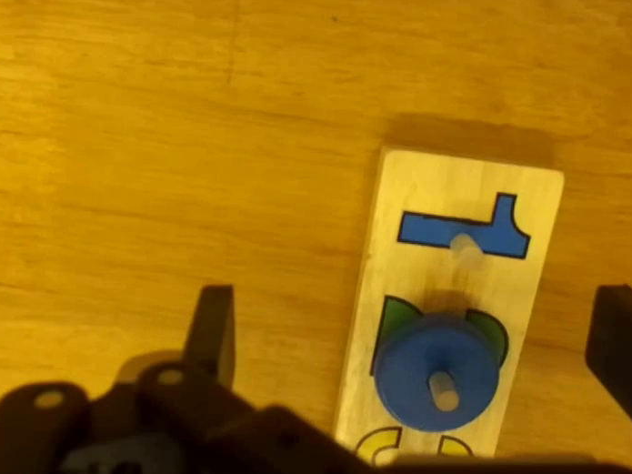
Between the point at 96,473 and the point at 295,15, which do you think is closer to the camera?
the point at 96,473

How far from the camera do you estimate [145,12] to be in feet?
0.636

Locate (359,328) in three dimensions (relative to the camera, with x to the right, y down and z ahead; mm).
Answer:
(14, 30, 217)

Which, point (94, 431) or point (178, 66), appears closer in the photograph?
point (94, 431)

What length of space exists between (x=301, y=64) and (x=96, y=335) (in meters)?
0.112

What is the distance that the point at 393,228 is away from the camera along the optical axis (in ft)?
0.683

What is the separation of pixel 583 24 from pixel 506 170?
0.047 metres

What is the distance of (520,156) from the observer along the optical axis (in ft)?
0.679

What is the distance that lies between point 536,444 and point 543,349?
37mm

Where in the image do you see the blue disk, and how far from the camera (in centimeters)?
(410, 383), 21.3 centimeters

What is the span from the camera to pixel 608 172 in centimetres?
20.8

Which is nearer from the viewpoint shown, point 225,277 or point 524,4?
point 524,4

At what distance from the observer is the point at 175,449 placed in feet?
0.342

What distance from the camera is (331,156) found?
20.6 cm

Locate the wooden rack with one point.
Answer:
(440,177)

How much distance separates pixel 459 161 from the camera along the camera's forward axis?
203mm

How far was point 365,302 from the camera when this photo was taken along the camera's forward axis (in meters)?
0.215

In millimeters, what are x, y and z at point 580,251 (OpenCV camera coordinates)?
(84, 5, 216)

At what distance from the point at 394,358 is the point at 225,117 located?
0.091 m
